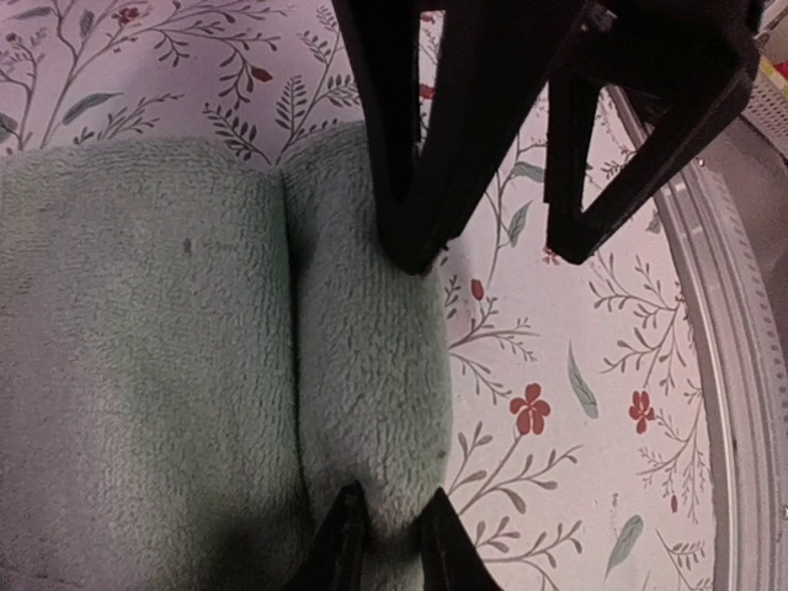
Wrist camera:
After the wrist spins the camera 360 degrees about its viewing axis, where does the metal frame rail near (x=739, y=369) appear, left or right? right
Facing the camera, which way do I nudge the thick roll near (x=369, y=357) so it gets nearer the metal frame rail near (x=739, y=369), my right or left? left
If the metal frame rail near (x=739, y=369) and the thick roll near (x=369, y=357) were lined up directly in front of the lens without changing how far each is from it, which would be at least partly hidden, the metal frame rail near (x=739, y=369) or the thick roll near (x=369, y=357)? the metal frame rail
